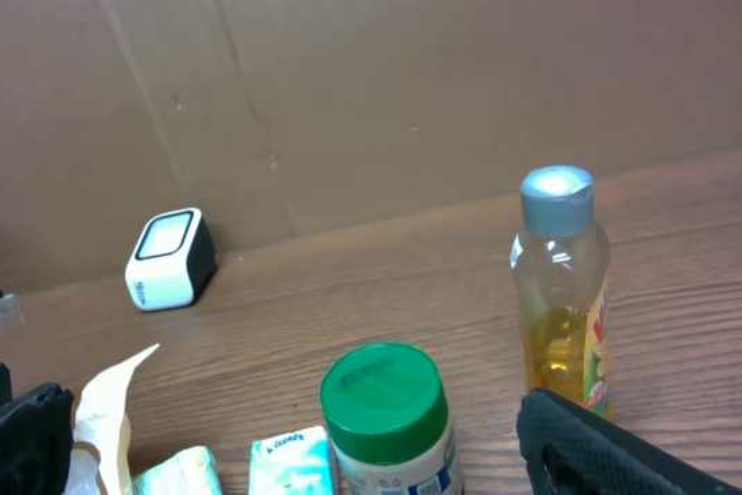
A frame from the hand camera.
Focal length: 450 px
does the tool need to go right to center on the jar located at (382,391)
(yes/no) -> yes
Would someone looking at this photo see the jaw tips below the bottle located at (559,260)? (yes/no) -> yes
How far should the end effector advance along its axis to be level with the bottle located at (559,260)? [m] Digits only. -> 0.119
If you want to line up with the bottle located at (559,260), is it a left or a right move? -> right
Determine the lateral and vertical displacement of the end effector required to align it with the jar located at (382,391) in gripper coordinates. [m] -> right: 0.039, then down: 0.095
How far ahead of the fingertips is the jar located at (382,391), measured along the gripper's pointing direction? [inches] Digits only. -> 4.3
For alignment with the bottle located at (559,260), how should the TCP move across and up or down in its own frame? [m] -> right: 0.121, then down: 0.023
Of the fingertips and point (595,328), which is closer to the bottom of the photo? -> the fingertips
